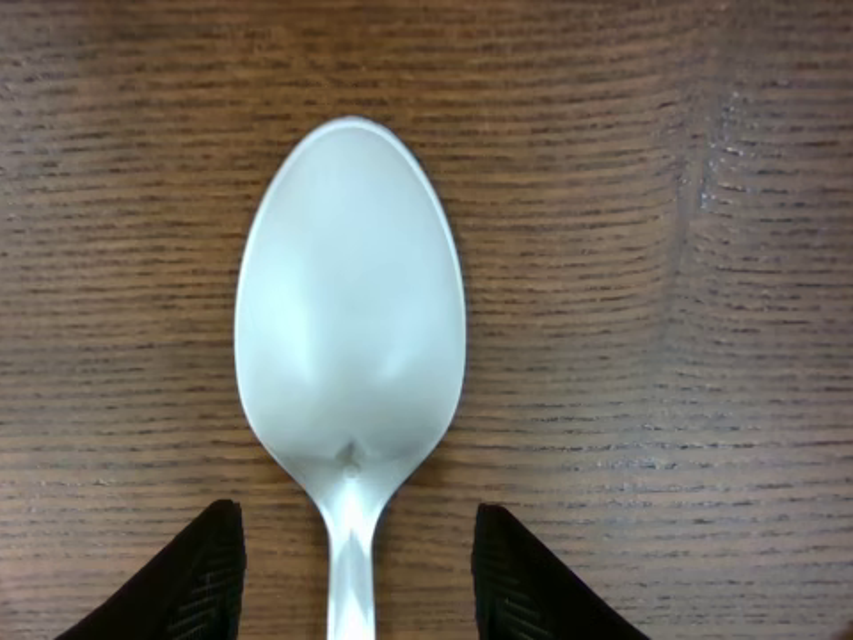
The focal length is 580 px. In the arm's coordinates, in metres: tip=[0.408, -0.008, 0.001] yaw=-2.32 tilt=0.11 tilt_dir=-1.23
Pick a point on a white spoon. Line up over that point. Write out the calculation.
White spoon: at (349, 292)
Where the gripper would land: (354, 506)
Error right in the picture ≈ 0.000 m
Error up in the picture ≈ 0.038 m
Picture right, in the arm's axes = (cos(yaw), sin(yaw)) = (cos(-2.32), sin(-2.32)) = (-0.681, -0.732)
Picture up, in the arm's axes = (-sin(yaw), cos(yaw)) = (0.732, -0.681)
Move = error right × picture right + error up × picture up = 0.000 × (-0.681, -0.732) + 0.038 × (0.732, -0.681) = (0.028, -0.026) m
Goal = tip + move = (0.408, -0.008) + (0.028, -0.026) = (0.436, -0.034) m
Distance to move = √(0.028² + (-0.026)²) = 0.038 m
Lined up to begin with (within 0.02 m)? 0.038 ≥ 0.02, so no
